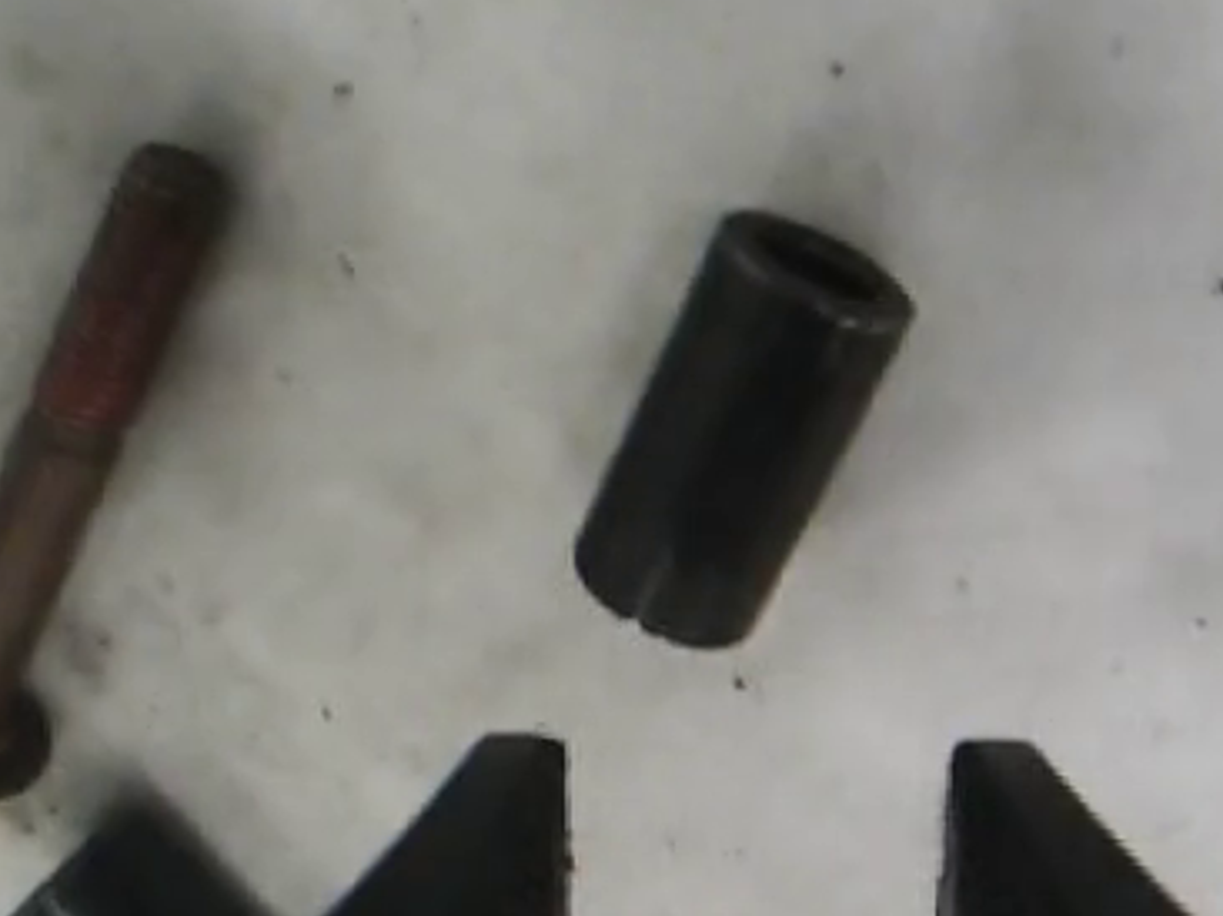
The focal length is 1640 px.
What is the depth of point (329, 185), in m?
0.154
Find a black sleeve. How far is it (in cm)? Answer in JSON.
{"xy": [746, 429], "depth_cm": 13.5}
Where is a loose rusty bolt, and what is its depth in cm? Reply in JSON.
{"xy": [28, 486], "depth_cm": 16.0}
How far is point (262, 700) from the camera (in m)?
0.173
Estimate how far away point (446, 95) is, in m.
0.149
